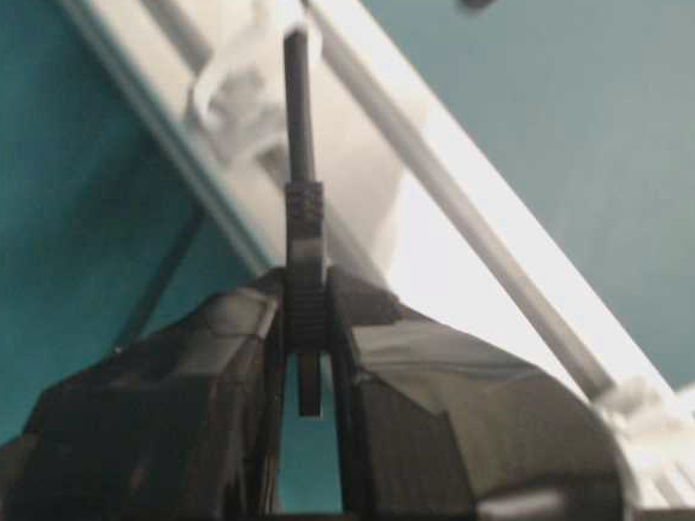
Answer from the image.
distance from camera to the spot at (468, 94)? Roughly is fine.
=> 0.21 meters
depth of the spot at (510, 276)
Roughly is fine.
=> 0.16 meters
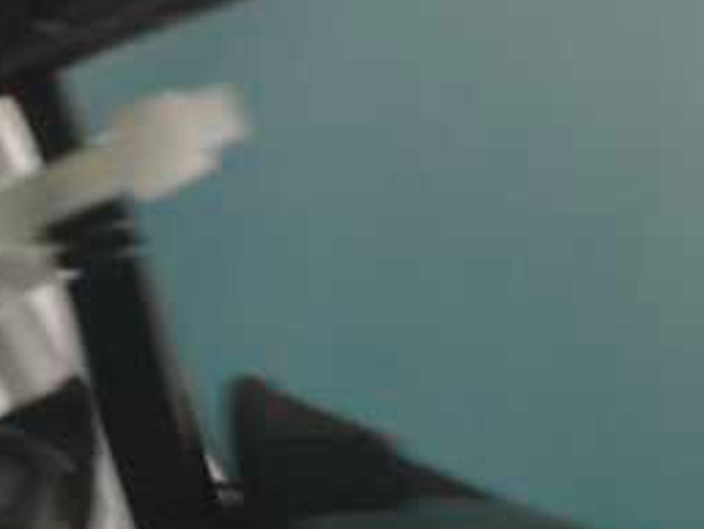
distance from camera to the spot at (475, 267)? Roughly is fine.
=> 0.26 meters
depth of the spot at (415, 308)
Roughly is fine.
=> 0.25 meters
